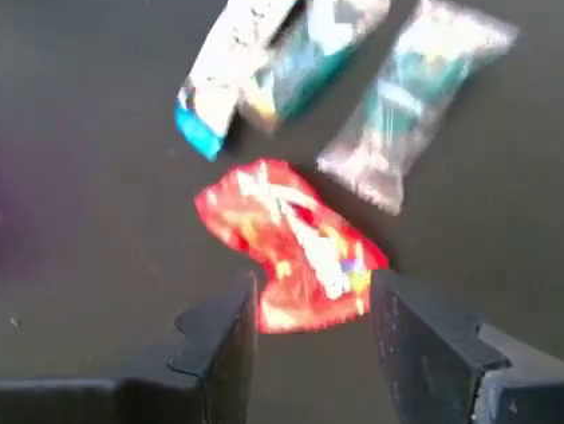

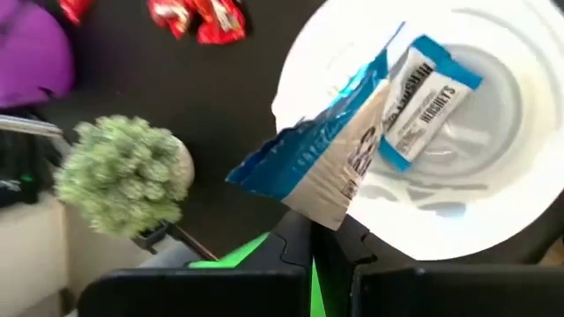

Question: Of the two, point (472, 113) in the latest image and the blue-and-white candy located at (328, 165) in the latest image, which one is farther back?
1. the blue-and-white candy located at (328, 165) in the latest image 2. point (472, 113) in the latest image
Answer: 2

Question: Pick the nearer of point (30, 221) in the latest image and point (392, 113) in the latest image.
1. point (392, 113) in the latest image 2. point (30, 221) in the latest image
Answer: 1

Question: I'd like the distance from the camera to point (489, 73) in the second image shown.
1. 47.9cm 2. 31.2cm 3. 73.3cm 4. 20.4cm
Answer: 4

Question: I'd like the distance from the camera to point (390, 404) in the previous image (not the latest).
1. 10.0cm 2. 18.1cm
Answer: 2

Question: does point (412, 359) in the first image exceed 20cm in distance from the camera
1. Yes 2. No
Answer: 2

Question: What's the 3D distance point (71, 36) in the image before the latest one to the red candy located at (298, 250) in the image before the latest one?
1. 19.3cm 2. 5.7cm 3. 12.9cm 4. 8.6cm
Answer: 1

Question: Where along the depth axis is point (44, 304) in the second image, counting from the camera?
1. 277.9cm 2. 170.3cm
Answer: 1

